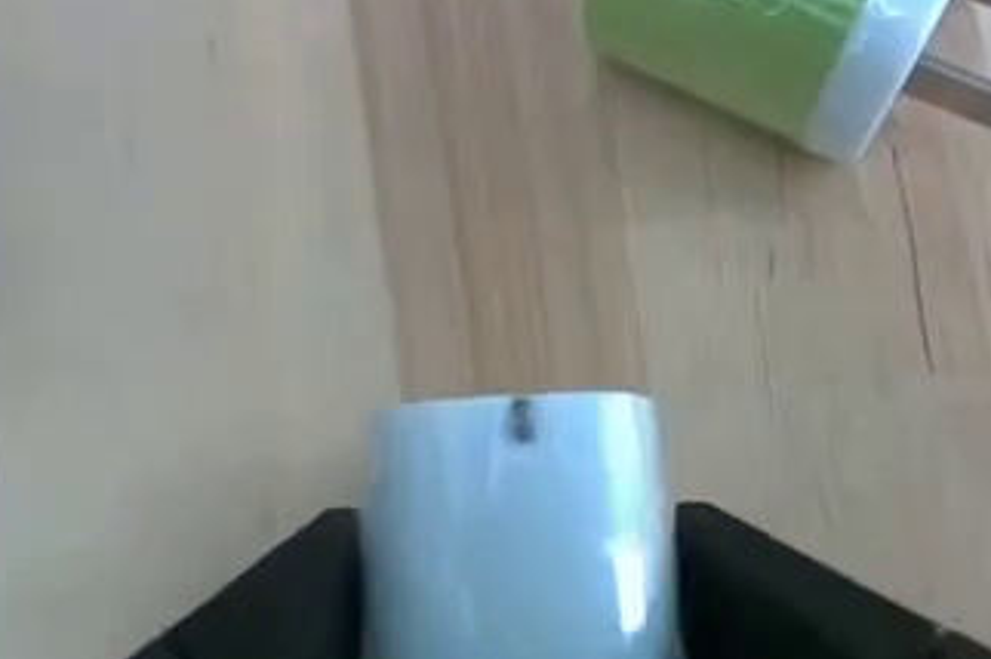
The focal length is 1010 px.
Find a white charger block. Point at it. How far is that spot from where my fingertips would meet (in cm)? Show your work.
Where the fingertips would meet: at (542, 559), depth ~ 10.9 cm
White charger block: at (515, 525), depth ~ 9.1 cm
Forward = object depth - fingertip depth = 9.1 - 10.9 = -1.8 cm
Right of the fingertips ~ -0.4 cm
Down from the fingertips ~ -0.6 cm
Total distance = sqrt(forward**2 + right**2 + down**2) = sqrt((-1.8)**2 + (-0.4)**2 + (-0.6)**2) = 1.9 cm
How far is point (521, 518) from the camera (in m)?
0.091
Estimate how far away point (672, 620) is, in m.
0.095
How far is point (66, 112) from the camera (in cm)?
13.5
